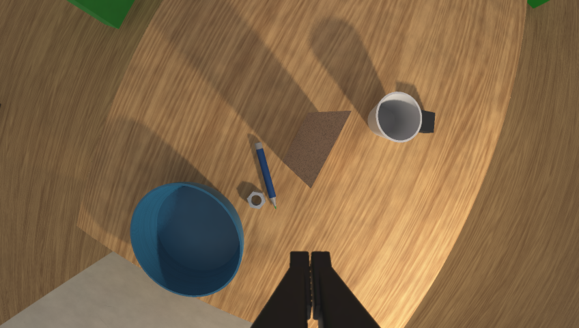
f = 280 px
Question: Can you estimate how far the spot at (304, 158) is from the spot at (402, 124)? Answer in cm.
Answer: 18.1

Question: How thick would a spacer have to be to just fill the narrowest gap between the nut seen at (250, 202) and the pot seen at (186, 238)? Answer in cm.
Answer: 2.2

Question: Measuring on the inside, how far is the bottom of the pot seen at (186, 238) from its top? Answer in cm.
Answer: 7.1

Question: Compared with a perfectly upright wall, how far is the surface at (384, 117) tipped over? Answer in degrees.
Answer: 90

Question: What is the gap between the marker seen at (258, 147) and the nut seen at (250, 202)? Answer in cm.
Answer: 0.7

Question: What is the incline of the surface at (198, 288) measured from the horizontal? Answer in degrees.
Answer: 84

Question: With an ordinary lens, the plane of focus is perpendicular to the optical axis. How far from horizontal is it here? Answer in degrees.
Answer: 4

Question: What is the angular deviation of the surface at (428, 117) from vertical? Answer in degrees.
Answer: 90

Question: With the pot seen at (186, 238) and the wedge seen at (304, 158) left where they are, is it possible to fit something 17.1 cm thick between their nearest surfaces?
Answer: Nope.

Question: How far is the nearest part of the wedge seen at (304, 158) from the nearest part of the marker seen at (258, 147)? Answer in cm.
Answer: 2.4

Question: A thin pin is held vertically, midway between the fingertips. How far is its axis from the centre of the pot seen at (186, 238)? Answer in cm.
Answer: 18.6

